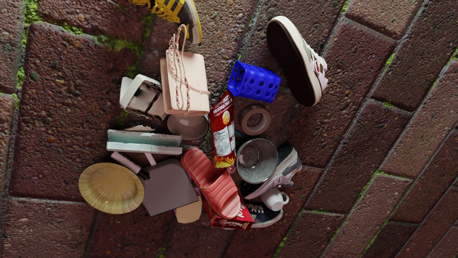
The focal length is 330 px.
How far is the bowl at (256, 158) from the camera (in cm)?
103.9
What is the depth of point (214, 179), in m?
0.947
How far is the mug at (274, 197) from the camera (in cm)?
115.9
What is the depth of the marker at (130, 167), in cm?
93.5
